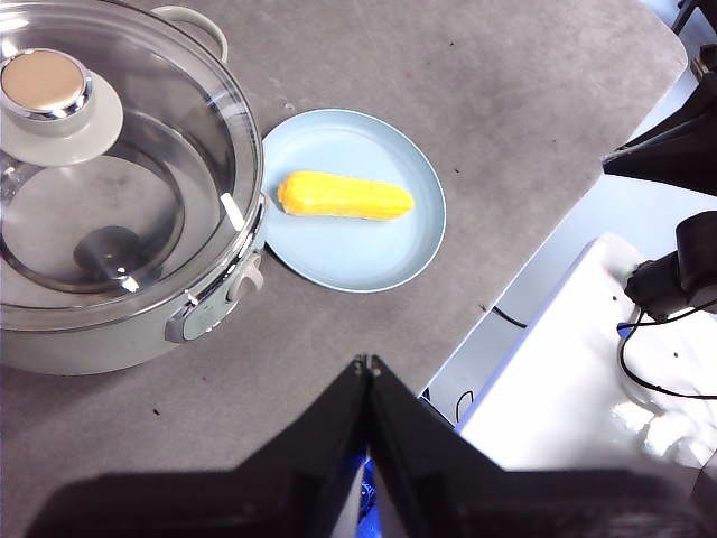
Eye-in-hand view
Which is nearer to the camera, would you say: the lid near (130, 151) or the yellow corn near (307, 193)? the lid
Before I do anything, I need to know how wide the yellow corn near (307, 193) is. around 37 mm
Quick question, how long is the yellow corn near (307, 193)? around 134 mm
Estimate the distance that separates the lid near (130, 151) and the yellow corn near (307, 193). around 149 mm
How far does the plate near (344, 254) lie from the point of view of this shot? around 492 mm
